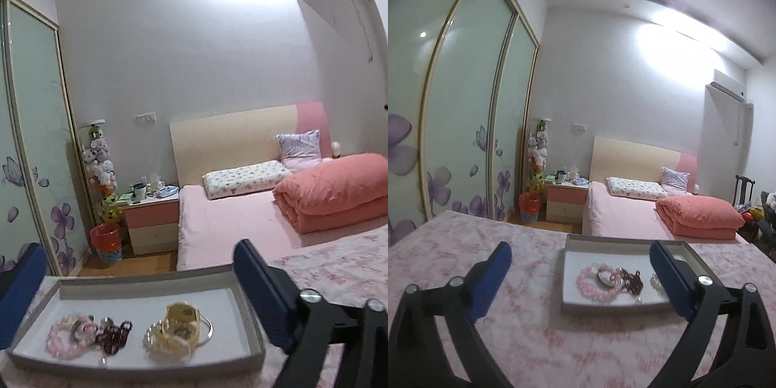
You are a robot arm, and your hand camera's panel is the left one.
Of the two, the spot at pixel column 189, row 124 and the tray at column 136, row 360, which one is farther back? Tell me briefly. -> I'd go with the spot at pixel column 189, row 124.
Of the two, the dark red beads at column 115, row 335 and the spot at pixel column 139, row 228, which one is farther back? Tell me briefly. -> I'd go with the spot at pixel column 139, row 228.
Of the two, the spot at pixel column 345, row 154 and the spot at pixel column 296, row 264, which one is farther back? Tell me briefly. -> I'd go with the spot at pixel column 345, row 154.
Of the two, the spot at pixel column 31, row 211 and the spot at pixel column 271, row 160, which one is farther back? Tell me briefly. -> I'd go with the spot at pixel column 271, row 160.
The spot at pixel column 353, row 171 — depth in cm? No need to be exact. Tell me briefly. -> Estimated at 113 cm.
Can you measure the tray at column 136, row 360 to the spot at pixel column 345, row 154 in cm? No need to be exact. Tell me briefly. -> That's roughly 267 cm.
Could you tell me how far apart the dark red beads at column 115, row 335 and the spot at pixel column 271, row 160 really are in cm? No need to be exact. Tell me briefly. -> Estimated: 213 cm.
